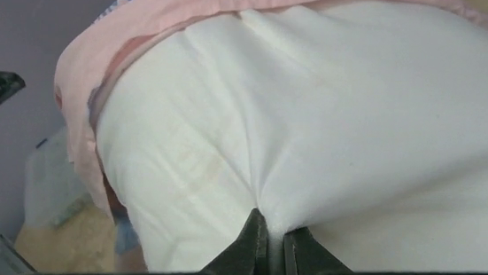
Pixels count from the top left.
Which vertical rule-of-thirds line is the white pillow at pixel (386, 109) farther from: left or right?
left
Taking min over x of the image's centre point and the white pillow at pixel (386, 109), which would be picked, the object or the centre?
the centre
